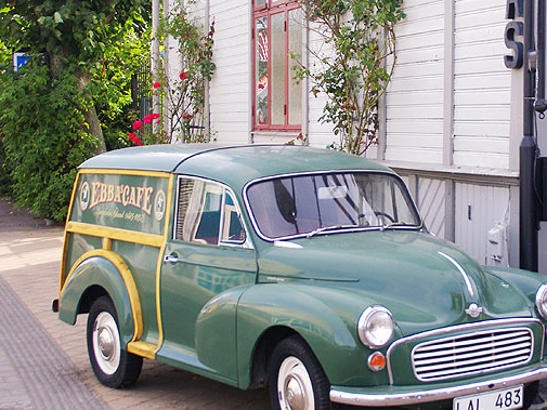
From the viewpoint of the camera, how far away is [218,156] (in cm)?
687

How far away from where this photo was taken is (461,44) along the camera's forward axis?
8.03m

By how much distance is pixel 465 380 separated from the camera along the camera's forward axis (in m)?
5.47

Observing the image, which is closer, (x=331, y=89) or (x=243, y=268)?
(x=243, y=268)

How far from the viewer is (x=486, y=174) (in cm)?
748

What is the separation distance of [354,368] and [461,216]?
10.3ft

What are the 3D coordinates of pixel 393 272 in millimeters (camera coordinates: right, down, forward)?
(692, 387, 5663)

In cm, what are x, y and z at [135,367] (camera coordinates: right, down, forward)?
(-99, 118, 730)

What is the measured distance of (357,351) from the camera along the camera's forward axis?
17.2 ft

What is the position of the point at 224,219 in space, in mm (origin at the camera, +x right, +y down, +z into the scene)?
(-313, 91, 6447)

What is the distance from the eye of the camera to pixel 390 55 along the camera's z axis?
935cm

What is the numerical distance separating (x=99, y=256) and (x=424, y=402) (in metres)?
3.14

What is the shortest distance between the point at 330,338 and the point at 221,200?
1.55 meters

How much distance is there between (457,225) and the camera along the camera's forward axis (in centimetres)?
816

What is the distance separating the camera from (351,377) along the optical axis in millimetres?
5279

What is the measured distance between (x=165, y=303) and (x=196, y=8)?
955cm

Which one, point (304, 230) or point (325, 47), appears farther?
point (325, 47)

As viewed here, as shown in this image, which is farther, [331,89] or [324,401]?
[331,89]

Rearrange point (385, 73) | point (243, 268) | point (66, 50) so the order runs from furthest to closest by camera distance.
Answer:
point (66, 50)
point (385, 73)
point (243, 268)

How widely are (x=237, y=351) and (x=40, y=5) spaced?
13.4m

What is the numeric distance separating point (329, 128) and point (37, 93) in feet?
30.1

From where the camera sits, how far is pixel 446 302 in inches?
217

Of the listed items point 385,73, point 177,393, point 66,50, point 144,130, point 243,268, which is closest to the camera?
point 243,268
